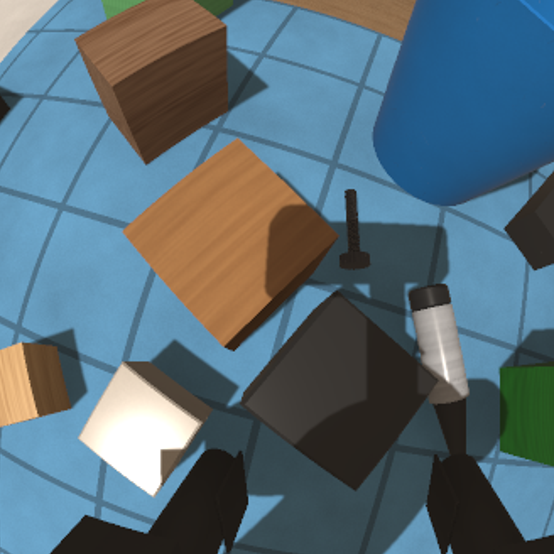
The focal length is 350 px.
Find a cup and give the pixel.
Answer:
(504, 70)

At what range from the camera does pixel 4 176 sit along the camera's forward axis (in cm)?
14.0

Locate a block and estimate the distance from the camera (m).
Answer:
(340, 391), 0.089 m

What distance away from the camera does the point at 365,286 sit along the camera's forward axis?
0.139m

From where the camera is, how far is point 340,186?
0.488ft

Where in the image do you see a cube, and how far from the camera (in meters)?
(144, 424), 0.094 meters

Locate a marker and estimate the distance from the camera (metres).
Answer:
(441, 360), 0.118 metres

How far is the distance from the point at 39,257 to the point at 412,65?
163 millimetres

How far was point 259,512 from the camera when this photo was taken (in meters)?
0.115

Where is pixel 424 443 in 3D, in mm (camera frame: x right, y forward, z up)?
(59, 125, -69)

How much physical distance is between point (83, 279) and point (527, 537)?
248 mm

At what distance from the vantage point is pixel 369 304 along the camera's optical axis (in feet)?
0.450

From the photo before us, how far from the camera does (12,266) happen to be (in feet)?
0.430

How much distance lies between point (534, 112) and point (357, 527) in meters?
0.160

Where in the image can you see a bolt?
(353,255)

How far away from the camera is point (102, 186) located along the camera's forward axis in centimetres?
14.2

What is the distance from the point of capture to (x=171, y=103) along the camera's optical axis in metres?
0.123

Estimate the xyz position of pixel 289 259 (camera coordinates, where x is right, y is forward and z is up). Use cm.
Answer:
(0.3, 9.4, 0.5)

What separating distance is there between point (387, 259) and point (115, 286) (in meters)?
0.112
